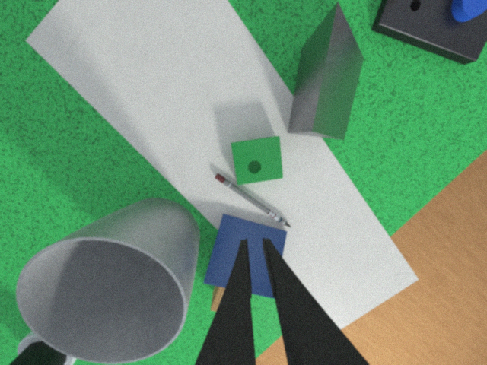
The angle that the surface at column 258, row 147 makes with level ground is 0°.
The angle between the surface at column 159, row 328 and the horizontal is 87°.
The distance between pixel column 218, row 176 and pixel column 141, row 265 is 191 millimetres.
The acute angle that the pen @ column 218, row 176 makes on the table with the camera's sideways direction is 37°.
